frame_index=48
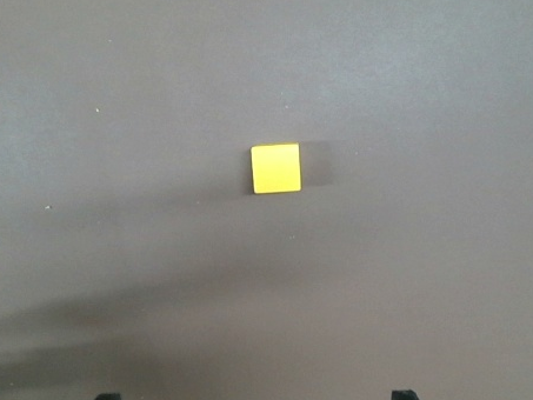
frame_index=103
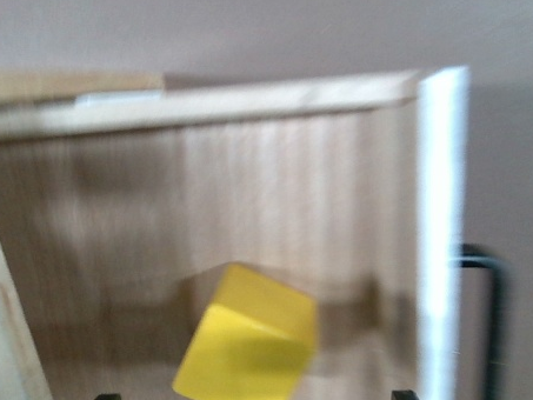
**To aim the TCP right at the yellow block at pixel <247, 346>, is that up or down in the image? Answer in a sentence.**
Go up.

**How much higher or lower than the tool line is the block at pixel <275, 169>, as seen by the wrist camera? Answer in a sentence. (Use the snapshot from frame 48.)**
You need 9.1 centimeters up.

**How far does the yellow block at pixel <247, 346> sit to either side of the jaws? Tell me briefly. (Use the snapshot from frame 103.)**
Should be 0.5 centimeters to the left.

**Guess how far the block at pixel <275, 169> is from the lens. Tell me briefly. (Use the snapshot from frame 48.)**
Estimated at 50.2 centimeters.

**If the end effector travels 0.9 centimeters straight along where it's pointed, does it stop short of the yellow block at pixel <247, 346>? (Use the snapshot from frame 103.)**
yes

